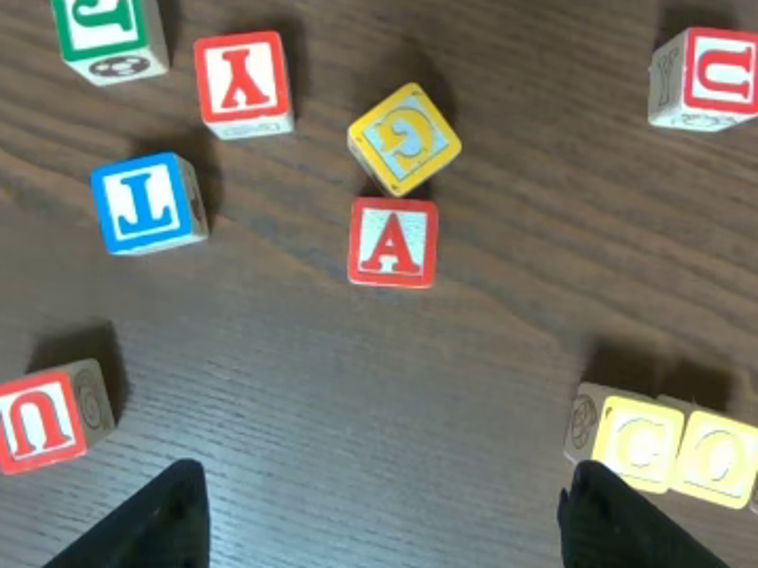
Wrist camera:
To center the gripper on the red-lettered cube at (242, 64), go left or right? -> Left
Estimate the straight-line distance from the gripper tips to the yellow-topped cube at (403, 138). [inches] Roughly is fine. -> 6 inches
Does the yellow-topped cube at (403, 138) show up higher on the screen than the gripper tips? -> Yes
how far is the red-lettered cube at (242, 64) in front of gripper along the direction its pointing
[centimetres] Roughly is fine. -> 17 centimetres
